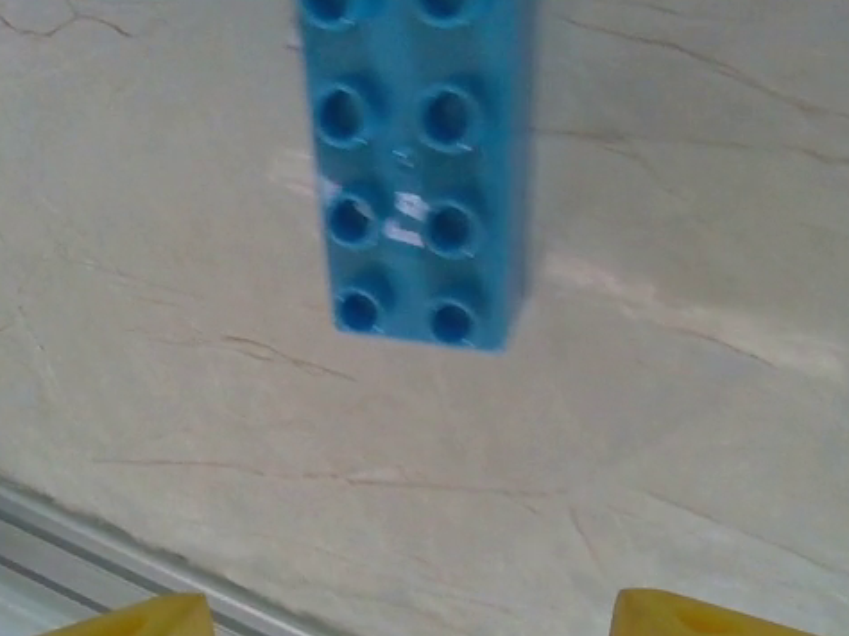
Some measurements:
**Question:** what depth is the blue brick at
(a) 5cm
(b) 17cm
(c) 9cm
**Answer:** (c) 9cm

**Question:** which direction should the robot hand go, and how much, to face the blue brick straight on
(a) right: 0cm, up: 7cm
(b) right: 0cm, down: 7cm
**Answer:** (a) right: 0cm, up: 7cm

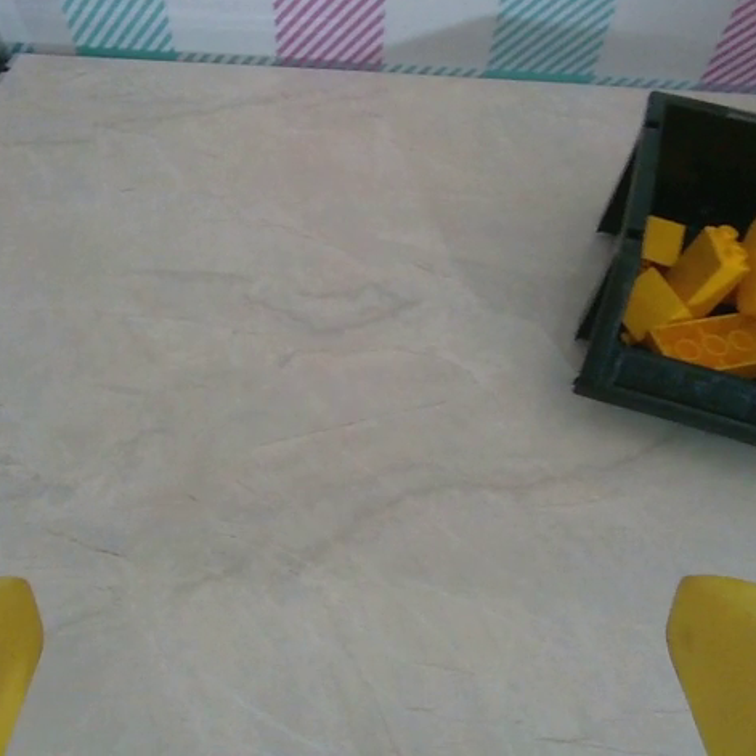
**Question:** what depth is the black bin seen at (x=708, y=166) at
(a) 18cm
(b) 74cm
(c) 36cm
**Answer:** (c) 36cm

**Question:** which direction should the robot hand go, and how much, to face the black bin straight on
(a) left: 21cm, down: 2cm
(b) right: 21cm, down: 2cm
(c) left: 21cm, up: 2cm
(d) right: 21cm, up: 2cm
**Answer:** (d) right: 21cm, up: 2cm

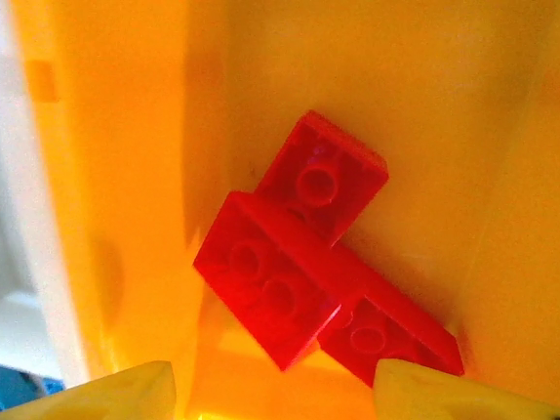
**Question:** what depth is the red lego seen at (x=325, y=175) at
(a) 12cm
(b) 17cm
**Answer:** (a) 12cm

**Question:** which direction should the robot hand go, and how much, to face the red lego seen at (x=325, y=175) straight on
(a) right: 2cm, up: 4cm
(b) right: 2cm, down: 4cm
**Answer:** (a) right: 2cm, up: 4cm

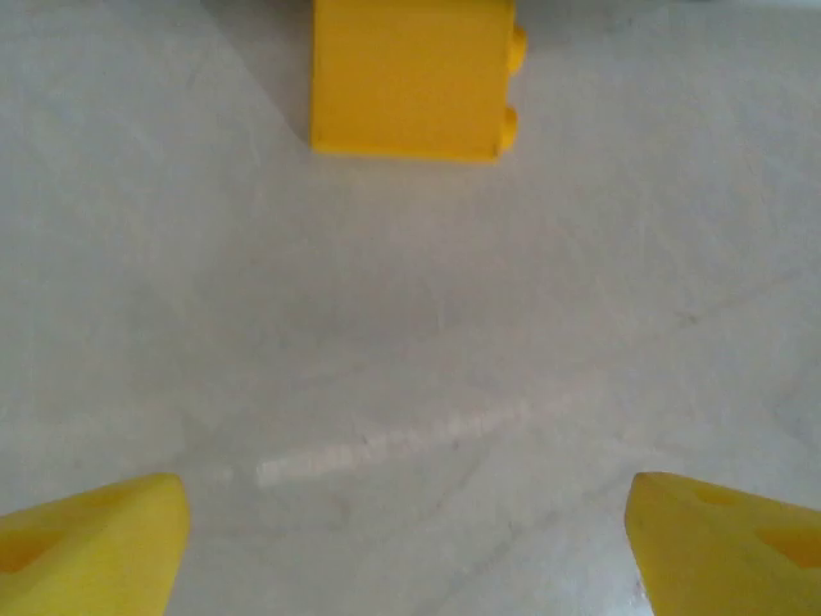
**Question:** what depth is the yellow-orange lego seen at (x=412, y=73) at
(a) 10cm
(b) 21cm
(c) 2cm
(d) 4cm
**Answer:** (a) 10cm

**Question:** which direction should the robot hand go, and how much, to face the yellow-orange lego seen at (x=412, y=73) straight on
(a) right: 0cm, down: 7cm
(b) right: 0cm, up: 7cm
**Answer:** (b) right: 0cm, up: 7cm

